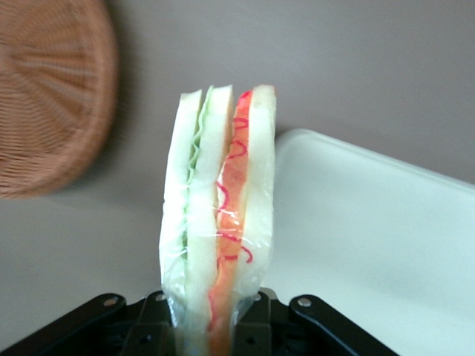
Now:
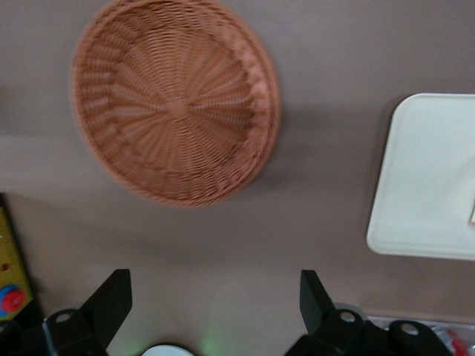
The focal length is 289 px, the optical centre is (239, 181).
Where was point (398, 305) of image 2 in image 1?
out of view
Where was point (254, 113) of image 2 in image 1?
[95, 94]
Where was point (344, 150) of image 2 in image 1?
hidden
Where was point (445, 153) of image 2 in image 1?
[333, 218]
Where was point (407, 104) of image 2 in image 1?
[297, 141]
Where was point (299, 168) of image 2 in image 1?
[153, 186]
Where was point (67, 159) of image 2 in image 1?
out of view
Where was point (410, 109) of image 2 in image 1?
[298, 149]
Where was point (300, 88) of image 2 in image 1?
[168, 81]
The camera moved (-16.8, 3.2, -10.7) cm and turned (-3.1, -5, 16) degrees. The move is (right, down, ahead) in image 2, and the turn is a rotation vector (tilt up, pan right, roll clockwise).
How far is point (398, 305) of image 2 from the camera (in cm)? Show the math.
Same point in image 1: out of view, so can't triangulate
Depth by eye ≈ 54.8 cm
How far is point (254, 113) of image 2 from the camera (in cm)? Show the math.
Same point in image 1: (95, 94)
Lens distortion: small
Without the rotation = (95, 94) rotated by (3.1, 5, -16) degrees = (104, 120)
Disparity in x = 104 - 254 = -150 px
Pixels from centre = 104 - 239 = -135 px
Depth = (focal length × move right - pixels from centre × move ahead) / disparity = (289 × (-16.8) - (-135) × (-10.7)) / (-150) = (-4855.2 - 1444.5) / (-150) = -6299.7 / (-150) = 42.0 cm
